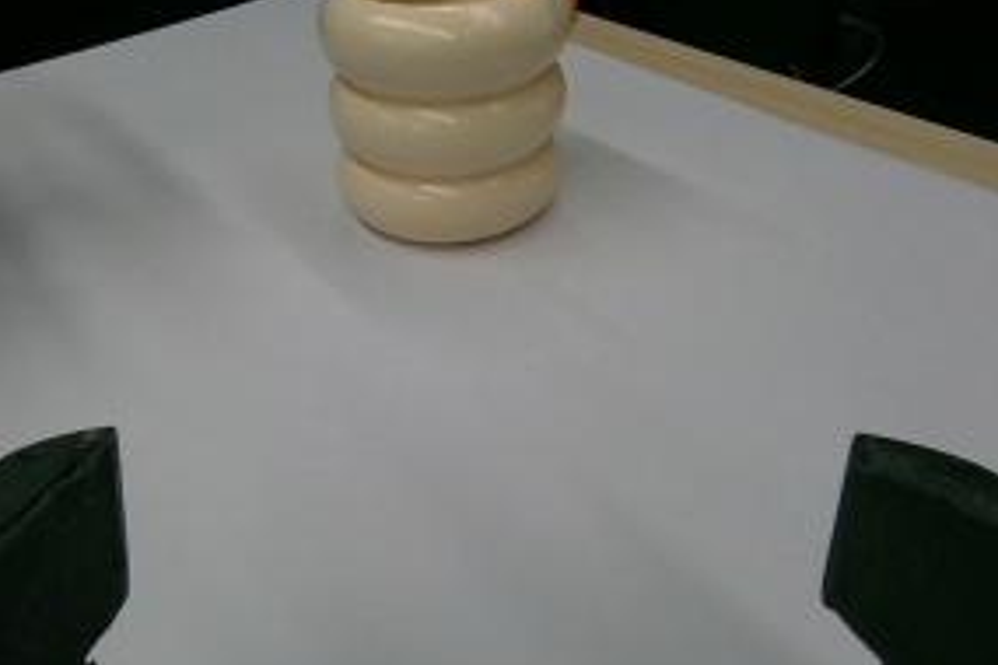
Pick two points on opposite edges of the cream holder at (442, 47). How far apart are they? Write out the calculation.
Physical span ~ 9.4 cm
Opposite edges: (334, 112), (562, 112)
Span in pixels = 562 - 334 = 228 px
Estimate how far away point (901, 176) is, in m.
0.358
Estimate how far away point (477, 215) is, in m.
0.323
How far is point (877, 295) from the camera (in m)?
0.295
